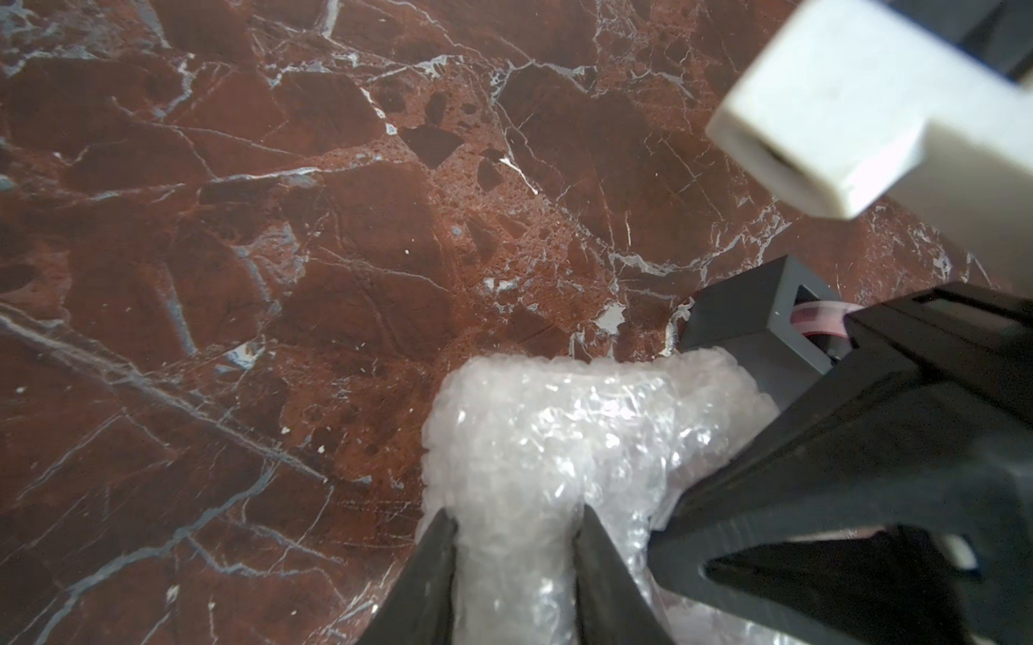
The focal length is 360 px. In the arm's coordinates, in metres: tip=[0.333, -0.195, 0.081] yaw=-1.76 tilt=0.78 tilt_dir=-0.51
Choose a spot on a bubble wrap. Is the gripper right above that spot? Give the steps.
Bubble wrap: pixel (546, 437)
Going straight down, the gripper lands at: (514, 525)
Error right in the image ~ 0.004 m
Error up in the image ~ 0.021 m
Image right, in the arm's axes = (cos(yaw), sin(yaw)) = (cos(-1.76), sin(-1.76)) = (-0.188, -0.982)
Image up, in the arm's axes = (-sin(yaw), cos(yaw)) = (0.982, -0.188)
Move = error right * image right + error up * image up = 0.004 * (-0.188, -0.982) + 0.021 * (0.982, -0.188) = (0.020, -0.008) m
New position = tip + move = (0.333, -0.195) + (0.020, -0.008) = (0.353, -0.203) m
Length of the move = sqrt(0.020**2 + (-0.008)**2) = 0.022 m
Lined up (within 0.02 m)? 0.022 >= 0.02, so no
